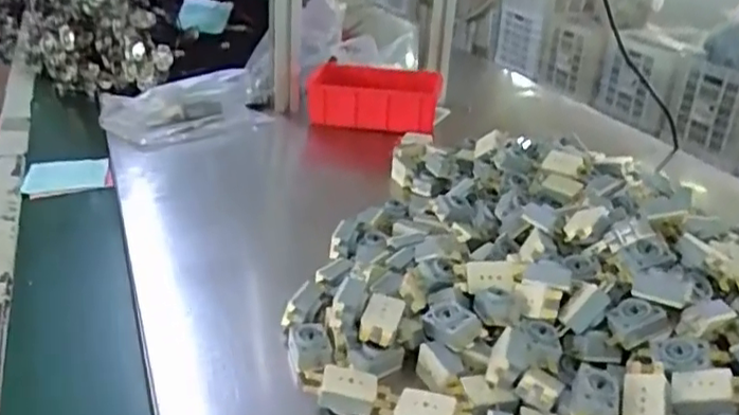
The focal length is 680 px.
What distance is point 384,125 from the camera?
105.2 cm

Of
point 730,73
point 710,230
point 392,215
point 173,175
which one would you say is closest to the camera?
point 710,230

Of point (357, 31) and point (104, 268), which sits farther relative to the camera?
point (357, 31)

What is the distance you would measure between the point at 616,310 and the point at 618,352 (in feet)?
0.103

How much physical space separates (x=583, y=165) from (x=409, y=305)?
31.7cm

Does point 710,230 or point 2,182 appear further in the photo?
point 2,182

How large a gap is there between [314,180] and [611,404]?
2.447 feet

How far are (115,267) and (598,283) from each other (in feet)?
1.969

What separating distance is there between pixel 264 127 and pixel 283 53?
0.195 meters

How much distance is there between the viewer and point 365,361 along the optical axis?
0.500 meters

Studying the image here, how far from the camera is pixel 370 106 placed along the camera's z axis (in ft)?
3.389

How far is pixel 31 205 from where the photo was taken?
84.8 cm

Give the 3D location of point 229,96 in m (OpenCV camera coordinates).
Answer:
(-0.226, -0.179, 1.090)

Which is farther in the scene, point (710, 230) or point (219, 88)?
point (219, 88)

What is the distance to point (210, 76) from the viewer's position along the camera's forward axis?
1.013 metres

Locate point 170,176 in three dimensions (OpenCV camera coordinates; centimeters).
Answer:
(-29.2, -4.6, 99.3)

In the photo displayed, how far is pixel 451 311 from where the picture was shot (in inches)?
20.09

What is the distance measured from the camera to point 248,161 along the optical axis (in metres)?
1.065

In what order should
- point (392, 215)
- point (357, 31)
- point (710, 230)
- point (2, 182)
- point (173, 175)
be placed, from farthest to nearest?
point (357, 31)
point (173, 175)
point (2, 182)
point (392, 215)
point (710, 230)

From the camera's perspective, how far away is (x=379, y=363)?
0.496m

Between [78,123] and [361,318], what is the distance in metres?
0.934

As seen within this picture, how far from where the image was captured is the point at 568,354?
0.511m

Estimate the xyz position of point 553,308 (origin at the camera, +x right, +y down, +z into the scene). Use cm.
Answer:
(14.1, 7.8, 51.8)
